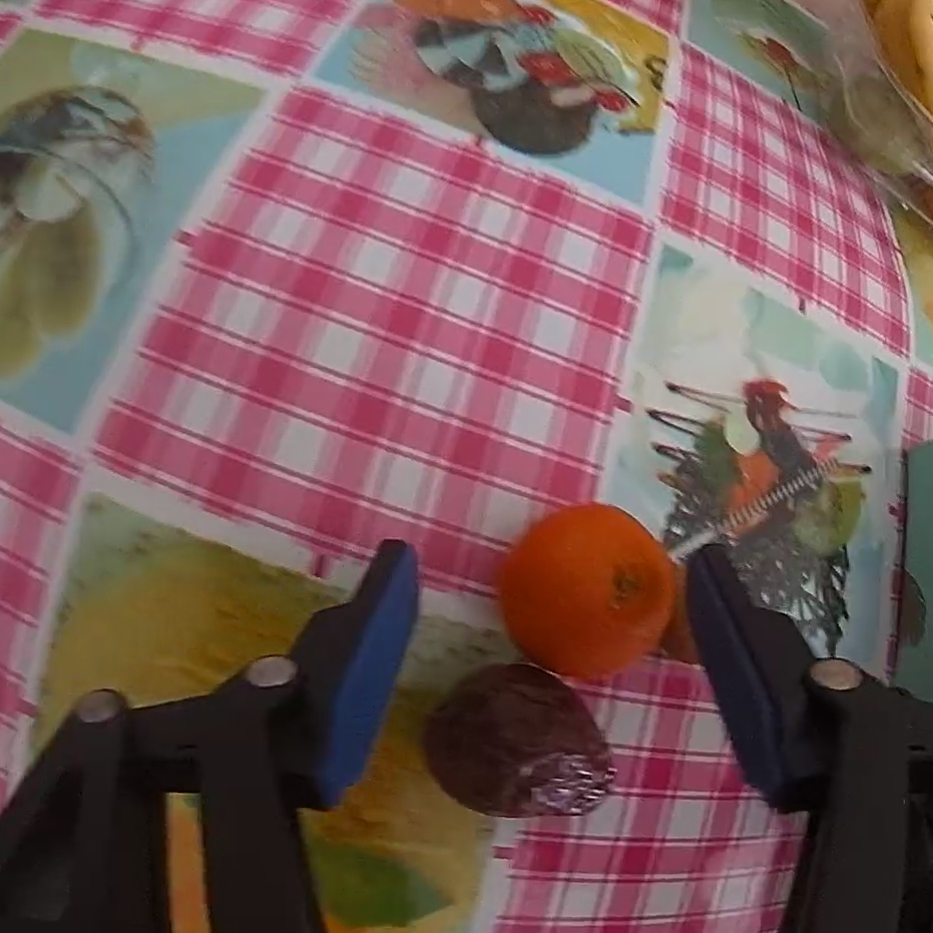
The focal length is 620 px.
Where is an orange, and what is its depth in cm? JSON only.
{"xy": [588, 583], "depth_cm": 11.7}
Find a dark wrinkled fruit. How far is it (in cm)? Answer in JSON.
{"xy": [511, 746], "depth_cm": 10.3}
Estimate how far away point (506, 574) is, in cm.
12.6
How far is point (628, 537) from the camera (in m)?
0.125
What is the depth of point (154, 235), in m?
0.132
